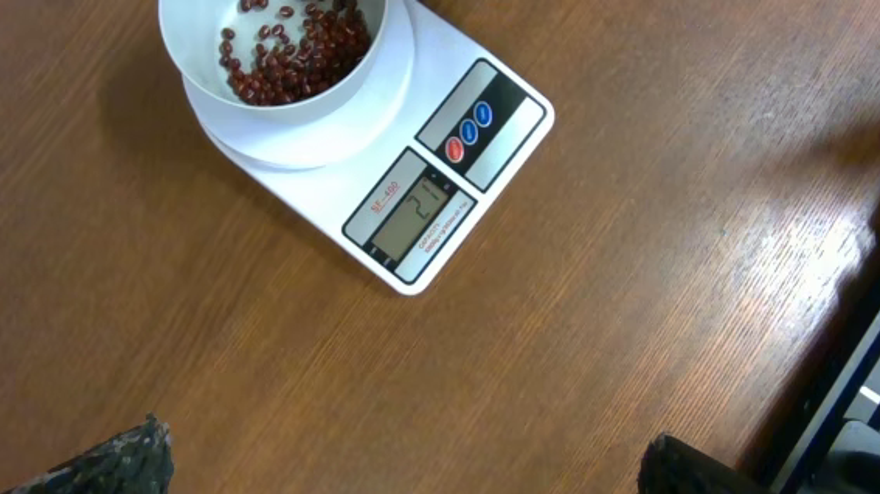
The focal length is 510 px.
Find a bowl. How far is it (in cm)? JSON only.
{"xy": [197, 28], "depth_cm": 28.5}
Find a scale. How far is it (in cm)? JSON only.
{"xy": [393, 171], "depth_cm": 31.1}
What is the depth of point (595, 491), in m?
0.306
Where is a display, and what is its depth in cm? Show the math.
Pixel: (424, 201)
Edge pixels: (385, 251), (436, 185)
Span in the image = √((436 - 385)² + (251 - 185)²) = 83 px
True span ≈ 5.2 cm
Distance from the camera = focal length · true span / span in the image = 510 · 5.2 / 83 = 32.0 cm
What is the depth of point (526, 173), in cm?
33.0
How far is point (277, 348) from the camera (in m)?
0.325
